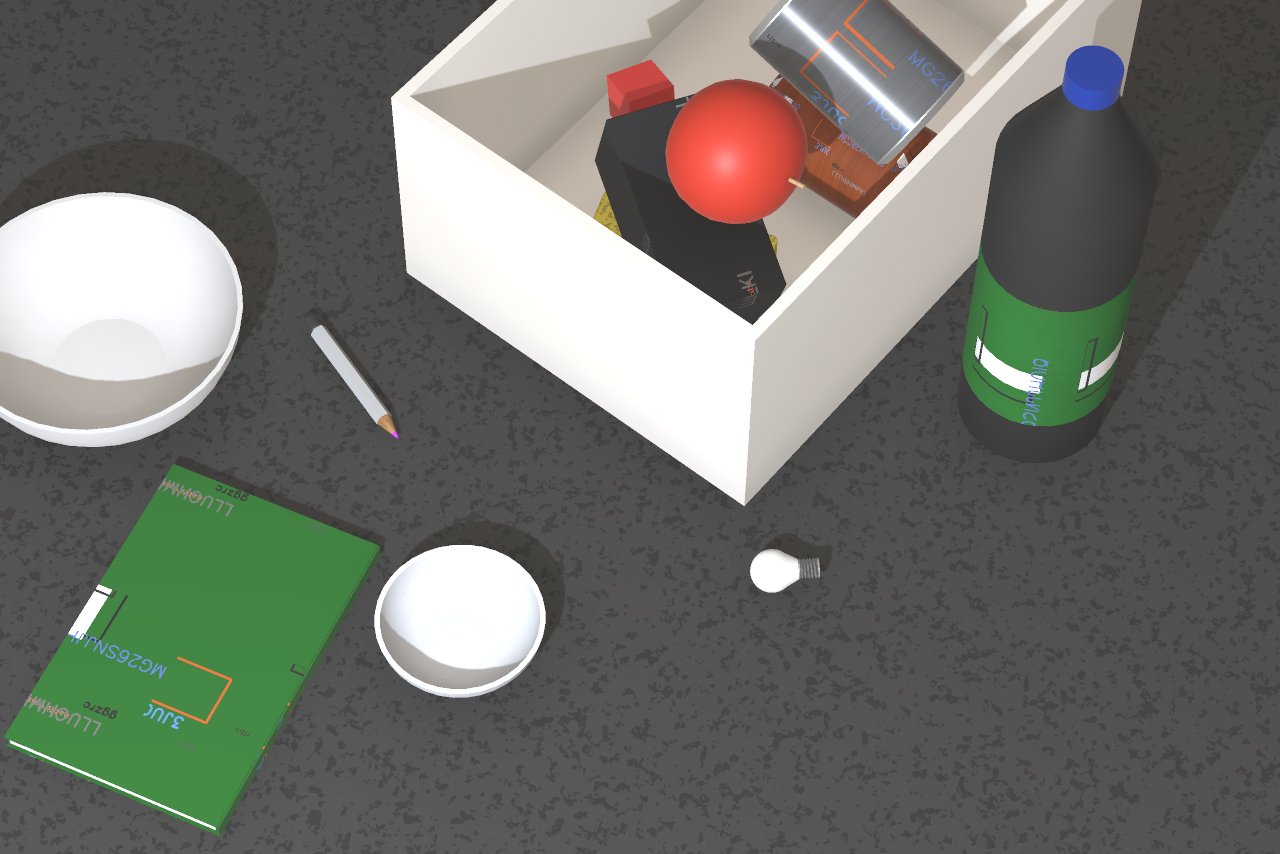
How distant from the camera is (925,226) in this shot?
6.267ft

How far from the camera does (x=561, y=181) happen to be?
2050 millimetres

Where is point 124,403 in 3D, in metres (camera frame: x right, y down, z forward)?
(-0.303, -0.014, 1.959)

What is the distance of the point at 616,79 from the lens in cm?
197.0

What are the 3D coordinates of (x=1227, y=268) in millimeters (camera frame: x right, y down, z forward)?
(356, -96, 2022)

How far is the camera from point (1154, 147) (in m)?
1.773

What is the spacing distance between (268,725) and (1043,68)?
0.580 m

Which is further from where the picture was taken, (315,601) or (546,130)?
(546,130)

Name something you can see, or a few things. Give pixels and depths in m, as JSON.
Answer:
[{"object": "bulb", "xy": [780, 570], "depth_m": 1.879}, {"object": "pencil", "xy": [349, 373], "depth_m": 1.964}]

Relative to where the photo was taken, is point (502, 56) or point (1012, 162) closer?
point (1012, 162)

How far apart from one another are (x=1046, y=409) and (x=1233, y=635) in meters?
0.165

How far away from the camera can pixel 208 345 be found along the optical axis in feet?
6.445

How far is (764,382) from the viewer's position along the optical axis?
1.836 meters

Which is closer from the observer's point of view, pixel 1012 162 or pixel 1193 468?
pixel 1012 162

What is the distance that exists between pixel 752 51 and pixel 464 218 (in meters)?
0.283

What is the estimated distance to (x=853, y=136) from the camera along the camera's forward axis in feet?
6.359

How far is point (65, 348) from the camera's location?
1.980 m

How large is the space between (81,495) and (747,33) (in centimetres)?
52.1
